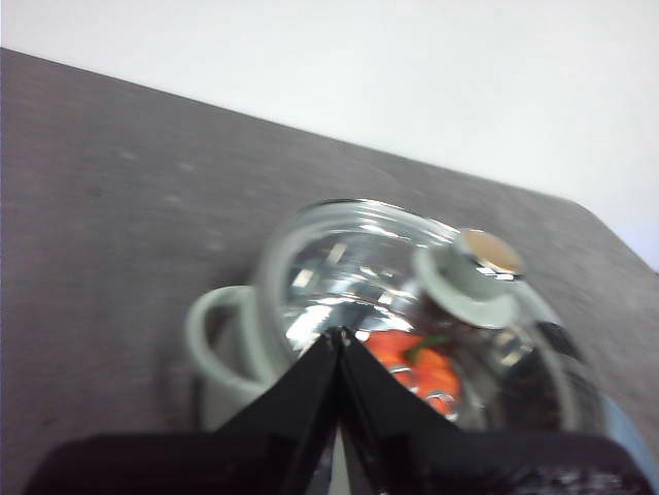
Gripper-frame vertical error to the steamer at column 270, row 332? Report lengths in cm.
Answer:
down by 5.6 cm
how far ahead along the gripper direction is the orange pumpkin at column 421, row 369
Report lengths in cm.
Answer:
16.3 cm
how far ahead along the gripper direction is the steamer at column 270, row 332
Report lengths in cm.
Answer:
10.0 cm
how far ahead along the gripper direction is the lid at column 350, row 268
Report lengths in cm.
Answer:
23.1 cm
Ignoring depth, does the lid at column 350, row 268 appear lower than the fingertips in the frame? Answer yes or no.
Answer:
no
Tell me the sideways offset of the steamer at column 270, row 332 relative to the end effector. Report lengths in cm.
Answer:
left by 3.5 cm
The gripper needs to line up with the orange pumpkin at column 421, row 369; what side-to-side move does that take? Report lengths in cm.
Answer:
right by 5.9 cm
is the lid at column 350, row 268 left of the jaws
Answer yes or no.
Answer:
no
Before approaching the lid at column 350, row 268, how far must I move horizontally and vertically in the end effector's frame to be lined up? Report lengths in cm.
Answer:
right by 1.1 cm / down by 7.5 cm
